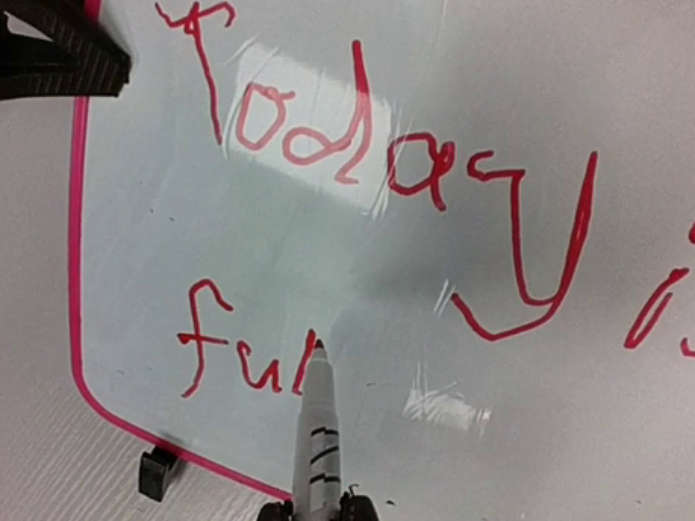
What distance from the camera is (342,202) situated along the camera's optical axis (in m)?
0.164

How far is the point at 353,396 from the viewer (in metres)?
0.195

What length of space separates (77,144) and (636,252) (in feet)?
0.653

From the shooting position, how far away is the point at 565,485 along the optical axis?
0.193 m

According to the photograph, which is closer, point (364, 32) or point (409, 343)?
point (364, 32)

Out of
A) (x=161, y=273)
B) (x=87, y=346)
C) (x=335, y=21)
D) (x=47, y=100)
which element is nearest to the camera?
(x=335, y=21)

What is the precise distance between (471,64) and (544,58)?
21mm

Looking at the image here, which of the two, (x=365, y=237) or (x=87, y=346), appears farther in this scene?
(x=87, y=346)

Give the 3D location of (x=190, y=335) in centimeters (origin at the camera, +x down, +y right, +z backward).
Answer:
(3.0, -6.3, -20.0)

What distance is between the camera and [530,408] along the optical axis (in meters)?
0.181

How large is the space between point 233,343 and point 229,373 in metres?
0.016

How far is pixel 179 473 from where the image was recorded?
0.831 feet

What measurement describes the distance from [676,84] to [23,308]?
0.342 m

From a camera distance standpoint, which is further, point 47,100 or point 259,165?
point 47,100

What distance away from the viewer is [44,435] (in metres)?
0.256

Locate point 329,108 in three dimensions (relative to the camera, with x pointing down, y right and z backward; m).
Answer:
(-0.046, -0.005, -0.152)

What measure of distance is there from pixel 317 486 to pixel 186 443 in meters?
0.154

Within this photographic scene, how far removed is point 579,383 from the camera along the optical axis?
0.566ft

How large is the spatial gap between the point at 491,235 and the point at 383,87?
0.183 ft

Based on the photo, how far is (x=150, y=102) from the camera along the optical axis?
162 mm

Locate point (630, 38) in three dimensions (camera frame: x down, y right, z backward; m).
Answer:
(-0.062, 0.081, -0.125)

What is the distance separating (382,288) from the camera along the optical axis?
0.173 metres

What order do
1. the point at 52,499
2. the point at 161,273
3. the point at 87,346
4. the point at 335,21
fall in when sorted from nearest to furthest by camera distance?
1. the point at 335,21
2. the point at 161,273
3. the point at 87,346
4. the point at 52,499
